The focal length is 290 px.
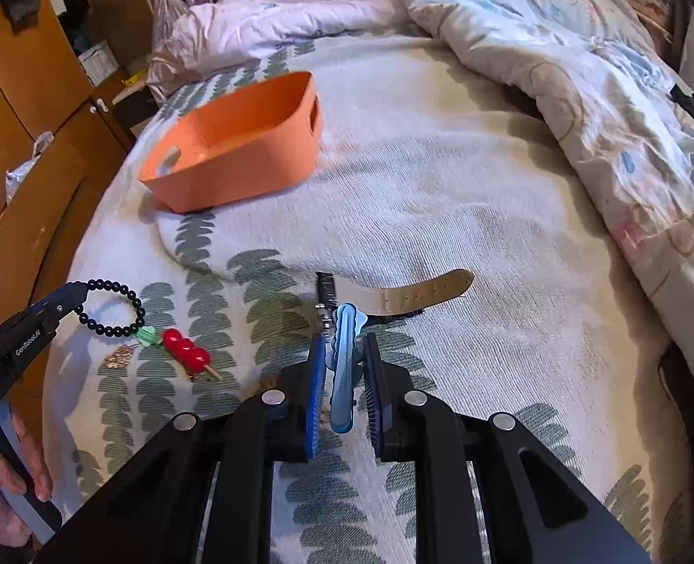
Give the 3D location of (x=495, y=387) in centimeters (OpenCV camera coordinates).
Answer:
(8.6, 6.2, 14.7)

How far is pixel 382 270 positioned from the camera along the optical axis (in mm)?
197

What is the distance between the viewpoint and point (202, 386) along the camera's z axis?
19.1 centimetres

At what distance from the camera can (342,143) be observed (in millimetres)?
275

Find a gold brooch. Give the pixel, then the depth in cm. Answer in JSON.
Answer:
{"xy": [120, 357], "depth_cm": 20.8}

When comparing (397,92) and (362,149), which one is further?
(397,92)

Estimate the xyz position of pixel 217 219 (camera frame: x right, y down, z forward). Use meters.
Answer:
(-0.128, -0.061, 0.264)

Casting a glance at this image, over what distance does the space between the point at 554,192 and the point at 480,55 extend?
26.8 centimetres

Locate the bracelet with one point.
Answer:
(112,307)

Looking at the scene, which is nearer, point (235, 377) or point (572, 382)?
point (572, 382)

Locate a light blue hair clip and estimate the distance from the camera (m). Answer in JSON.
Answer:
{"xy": [343, 368], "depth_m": 0.112}

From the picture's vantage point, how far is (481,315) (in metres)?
0.18

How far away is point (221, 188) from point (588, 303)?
0.33 m

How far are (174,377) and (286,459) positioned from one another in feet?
0.60

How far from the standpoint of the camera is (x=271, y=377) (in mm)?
183

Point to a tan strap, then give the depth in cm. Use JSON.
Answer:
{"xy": [424, 293], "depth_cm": 17.5}

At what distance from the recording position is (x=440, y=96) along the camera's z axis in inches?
12.20

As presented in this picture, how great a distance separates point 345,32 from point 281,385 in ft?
2.41

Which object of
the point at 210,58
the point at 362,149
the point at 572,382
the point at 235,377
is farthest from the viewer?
the point at 210,58

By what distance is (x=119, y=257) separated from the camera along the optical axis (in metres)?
0.27

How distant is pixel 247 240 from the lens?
0.24 metres

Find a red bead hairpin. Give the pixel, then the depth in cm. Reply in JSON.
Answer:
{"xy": [185, 352], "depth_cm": 19.3}
